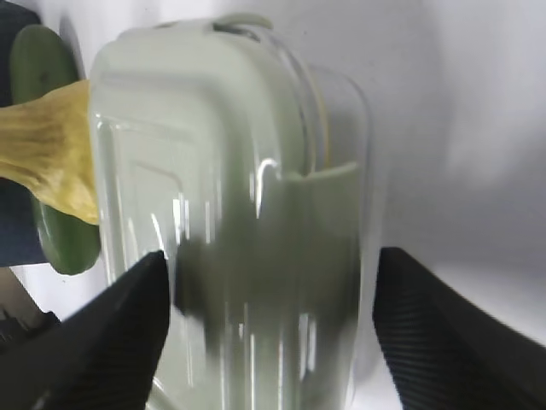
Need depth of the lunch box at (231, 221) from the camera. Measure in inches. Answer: about 3.9 in
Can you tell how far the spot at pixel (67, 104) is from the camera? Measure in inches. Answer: about 7.8 in
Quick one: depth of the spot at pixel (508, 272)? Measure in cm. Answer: about 11.6 cm
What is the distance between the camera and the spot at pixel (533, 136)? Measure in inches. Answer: about 4.2 in
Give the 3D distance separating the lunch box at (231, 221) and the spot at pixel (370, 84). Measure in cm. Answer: about 7.0 cm
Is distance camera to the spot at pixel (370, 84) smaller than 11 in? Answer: yes
